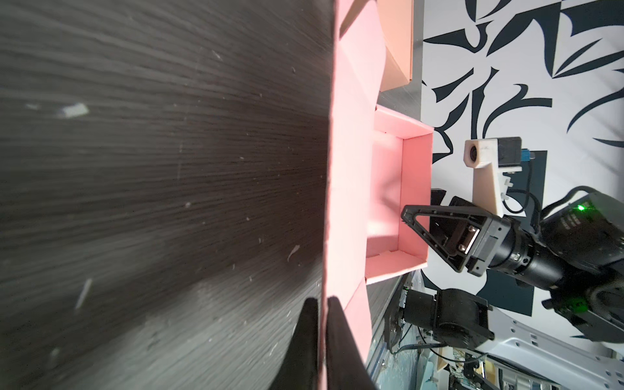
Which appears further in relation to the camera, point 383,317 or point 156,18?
point 383,317

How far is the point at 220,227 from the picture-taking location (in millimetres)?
116

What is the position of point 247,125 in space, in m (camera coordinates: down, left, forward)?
(-0.033, 0.042, 0.127)

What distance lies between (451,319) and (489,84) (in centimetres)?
57.7

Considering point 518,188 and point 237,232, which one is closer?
point 237,232

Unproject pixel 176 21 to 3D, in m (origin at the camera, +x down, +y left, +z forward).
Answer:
(-0.066, 0.062, 0.094)

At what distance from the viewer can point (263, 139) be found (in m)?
0.14

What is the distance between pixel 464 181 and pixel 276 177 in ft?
2.24

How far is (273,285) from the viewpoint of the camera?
0.500 ft

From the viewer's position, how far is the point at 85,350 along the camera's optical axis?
0.08 m

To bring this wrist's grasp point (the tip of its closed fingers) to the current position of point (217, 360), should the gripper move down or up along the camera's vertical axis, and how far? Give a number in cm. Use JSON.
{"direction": "down", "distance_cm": 3.8}

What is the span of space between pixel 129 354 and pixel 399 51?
31.0 cm

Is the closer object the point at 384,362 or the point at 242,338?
the point at 242,338

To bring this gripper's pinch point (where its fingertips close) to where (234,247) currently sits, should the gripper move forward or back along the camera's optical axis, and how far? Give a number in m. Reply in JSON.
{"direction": "forward", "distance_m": 0.030}

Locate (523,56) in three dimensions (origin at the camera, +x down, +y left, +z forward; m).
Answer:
(-0.310, -0.521, 0.558)

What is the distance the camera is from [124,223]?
3.25 inches

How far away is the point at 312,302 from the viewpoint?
0.09 m

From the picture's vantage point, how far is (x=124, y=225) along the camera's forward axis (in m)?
0.08

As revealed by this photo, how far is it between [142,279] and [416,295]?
0.49 meters

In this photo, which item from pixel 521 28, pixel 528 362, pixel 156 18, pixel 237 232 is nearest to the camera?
pixel 156 18

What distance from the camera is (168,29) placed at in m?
0.09

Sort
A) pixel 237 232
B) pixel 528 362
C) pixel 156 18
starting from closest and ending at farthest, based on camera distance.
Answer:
pixel 156 18
pixel 237 232
pixel 528 362

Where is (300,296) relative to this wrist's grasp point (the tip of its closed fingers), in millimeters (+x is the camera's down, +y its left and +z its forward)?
(34, 15, 85)

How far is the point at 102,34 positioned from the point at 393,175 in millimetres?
265

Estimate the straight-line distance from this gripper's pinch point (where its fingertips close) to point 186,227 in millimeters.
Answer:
70

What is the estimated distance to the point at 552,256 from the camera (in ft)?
0.82

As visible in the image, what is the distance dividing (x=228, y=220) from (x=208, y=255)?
0.062 feet
